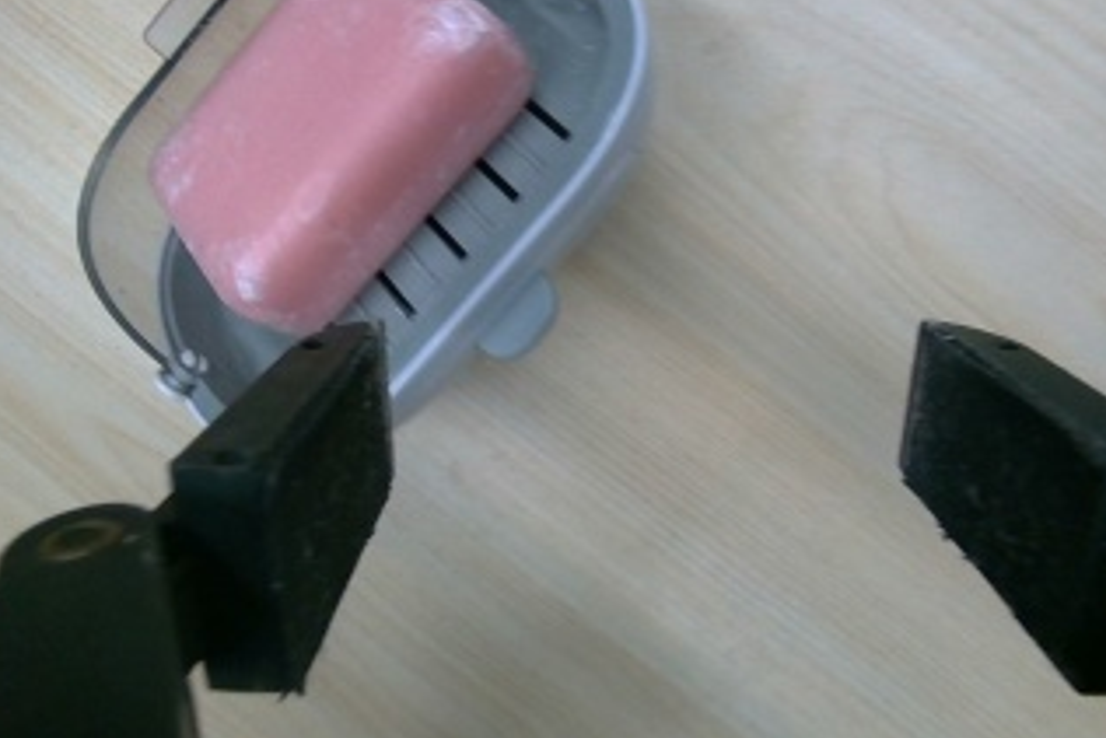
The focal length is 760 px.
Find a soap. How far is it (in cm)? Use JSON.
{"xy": [341, 120], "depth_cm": 14.5}
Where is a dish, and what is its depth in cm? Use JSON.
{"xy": [614, 131], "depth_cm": 15.7}
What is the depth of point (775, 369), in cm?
20.4
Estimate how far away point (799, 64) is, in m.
0.198
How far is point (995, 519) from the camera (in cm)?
8.2
